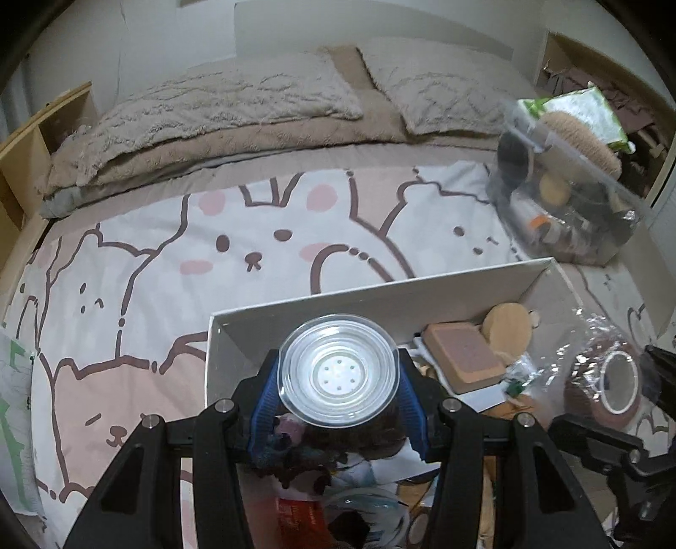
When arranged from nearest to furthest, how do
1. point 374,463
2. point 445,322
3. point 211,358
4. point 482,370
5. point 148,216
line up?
point 211,358 < point 374,463 < point 482,370 < point 445,322 < point 148,216

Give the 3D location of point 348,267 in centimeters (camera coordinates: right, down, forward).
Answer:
(1.6, -2.6, 31.2)

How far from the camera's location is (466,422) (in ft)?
0.216

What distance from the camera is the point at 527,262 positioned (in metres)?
0.188

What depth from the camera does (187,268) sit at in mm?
308

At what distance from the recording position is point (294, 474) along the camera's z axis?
0.147m

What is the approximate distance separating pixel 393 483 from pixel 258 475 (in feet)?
0.379

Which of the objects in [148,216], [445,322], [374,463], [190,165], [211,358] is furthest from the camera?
[190,165]

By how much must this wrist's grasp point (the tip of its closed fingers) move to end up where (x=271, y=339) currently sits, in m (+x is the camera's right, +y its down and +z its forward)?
(-0.049, 0.004, 0.062)

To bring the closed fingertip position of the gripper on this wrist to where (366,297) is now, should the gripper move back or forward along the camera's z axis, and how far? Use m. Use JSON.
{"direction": "forward", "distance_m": 0.043}

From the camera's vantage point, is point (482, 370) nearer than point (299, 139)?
Yes

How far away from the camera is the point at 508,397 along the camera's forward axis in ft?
0.650

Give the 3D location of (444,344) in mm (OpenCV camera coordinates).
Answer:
(98, 49, 215)

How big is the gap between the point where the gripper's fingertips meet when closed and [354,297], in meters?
0.052

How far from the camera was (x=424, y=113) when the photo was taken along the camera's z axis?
489 millimetres

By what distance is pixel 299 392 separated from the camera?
104 mm

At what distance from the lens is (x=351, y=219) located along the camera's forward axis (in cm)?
35.9

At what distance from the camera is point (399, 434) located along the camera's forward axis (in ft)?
0.505

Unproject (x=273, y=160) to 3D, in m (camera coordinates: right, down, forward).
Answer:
(-0.123, -0.261, 0.467)

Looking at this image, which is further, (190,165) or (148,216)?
(190,165)

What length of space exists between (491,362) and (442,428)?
0.177 meters

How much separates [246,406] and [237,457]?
1.9 cm

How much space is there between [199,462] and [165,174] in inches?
22.56

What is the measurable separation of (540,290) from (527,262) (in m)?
0.061

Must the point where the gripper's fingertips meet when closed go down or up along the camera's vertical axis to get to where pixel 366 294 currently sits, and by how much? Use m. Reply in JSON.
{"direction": "up", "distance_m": 0.031}

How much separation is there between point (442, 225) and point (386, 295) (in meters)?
0.247

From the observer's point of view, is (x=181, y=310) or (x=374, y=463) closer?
(x=374, y=463)
